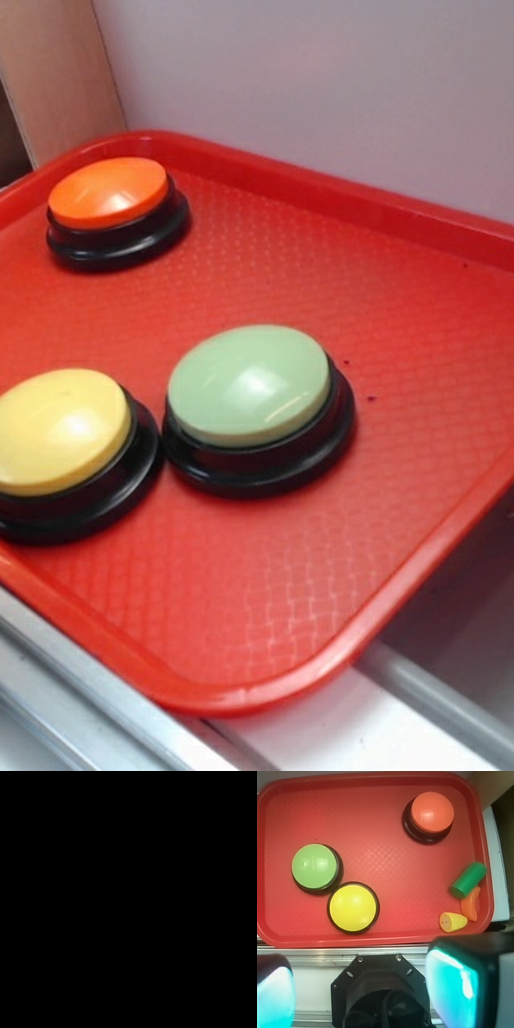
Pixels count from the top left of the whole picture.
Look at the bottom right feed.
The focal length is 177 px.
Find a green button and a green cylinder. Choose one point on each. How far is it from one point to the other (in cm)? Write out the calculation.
Green button: at (315, 867), depth ≈ 27.7 cm
Green cylinder: at (468, 879), depth ≈ 27.8 cm
Gap across the image ≈ 24.5 cm
Depth gap = 27.8 - 27.7 = 0.1 cm
Straight-line distance = √(gap across the image² + depth gap²) = √(24.5² + 0.1²) = 24.5 cm
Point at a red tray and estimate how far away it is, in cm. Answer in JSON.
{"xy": [376, 835], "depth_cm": 31.0}
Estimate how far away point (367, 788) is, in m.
0.314
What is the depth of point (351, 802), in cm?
31.3
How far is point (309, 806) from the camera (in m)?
0.315
